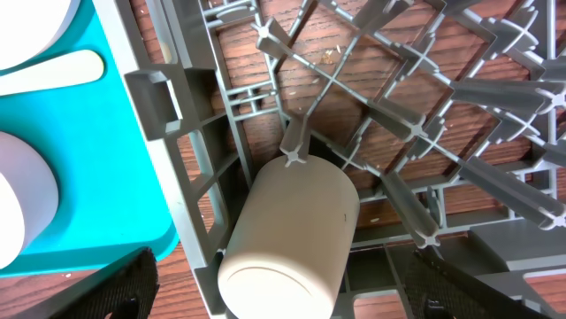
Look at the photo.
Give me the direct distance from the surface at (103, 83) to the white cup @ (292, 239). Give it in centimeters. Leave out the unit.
19.5
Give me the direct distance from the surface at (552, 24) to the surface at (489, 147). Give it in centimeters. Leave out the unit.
8.2
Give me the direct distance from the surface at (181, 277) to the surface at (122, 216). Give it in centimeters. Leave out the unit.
8.1
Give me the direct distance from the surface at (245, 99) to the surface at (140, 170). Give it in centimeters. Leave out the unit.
12.3
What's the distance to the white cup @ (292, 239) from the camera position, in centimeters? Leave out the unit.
13.2
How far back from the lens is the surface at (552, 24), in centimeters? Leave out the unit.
16.9
